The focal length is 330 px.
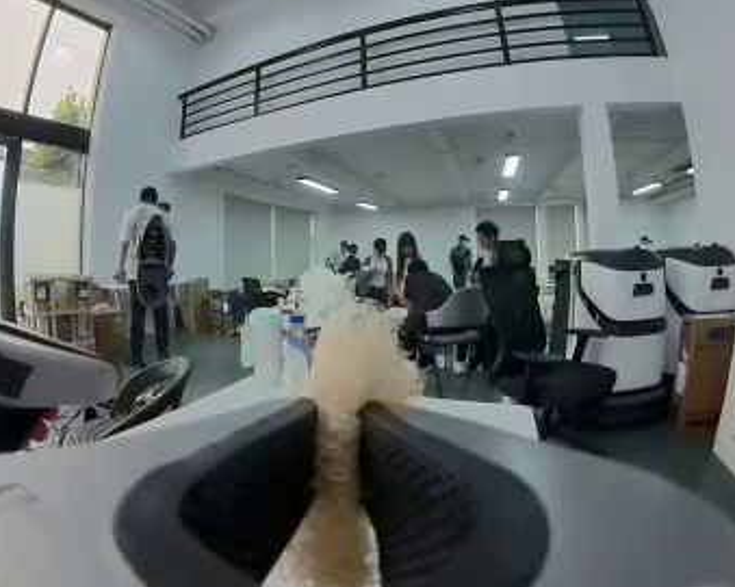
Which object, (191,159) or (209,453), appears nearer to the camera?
(209,453)

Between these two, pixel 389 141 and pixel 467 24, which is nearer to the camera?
pixel 467 24

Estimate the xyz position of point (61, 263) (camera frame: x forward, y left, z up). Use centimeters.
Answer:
(307.6, 377.2, 23.1)

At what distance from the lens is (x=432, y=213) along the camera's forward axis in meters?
5.577

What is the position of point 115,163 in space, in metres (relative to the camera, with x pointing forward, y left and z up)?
(3.366, 3.333, 1.624)

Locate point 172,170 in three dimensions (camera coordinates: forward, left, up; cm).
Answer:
(411.4, 290.7, 177.3)

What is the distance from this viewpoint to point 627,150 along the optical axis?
10.999 ft

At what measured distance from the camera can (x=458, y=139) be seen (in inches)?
141.32

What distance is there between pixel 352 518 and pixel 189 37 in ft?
21.271

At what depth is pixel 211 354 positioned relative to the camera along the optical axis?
367.3cm

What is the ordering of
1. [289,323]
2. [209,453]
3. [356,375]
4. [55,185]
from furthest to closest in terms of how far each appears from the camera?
[55,185], [289,323], [356,375], [209,453]

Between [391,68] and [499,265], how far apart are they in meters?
2.636

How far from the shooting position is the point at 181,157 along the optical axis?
4.063 m

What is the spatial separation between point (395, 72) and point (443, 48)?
581 millimetres

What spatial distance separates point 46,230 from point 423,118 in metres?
4.602

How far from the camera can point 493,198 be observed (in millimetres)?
5248

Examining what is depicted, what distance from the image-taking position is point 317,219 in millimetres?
5810

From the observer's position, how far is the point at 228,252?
5.331 m

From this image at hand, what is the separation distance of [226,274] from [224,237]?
0.648 meters

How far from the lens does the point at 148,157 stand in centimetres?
378.6

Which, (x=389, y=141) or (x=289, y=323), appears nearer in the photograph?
(x=289, y=323)

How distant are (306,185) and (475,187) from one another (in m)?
2.860

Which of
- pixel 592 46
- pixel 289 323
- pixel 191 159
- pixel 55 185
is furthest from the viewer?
pixel 191 159
